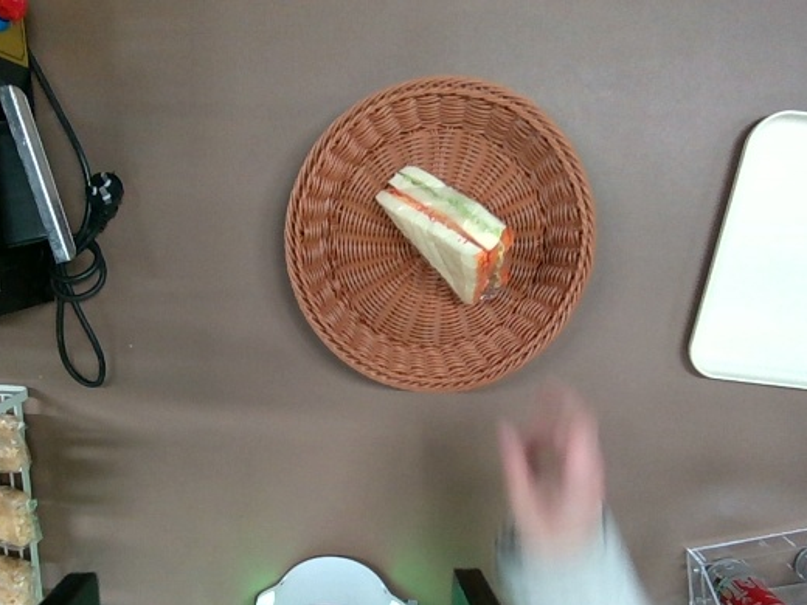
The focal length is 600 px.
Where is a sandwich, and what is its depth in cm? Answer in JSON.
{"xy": [449, 235], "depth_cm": 52.3}
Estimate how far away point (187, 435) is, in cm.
70.1
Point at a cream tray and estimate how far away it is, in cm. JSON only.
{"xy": [782, 264], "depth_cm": 61.2}
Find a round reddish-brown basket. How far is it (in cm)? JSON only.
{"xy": [348, 311], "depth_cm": 63.0}
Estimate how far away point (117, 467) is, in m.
0.717
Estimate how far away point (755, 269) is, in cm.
61.4
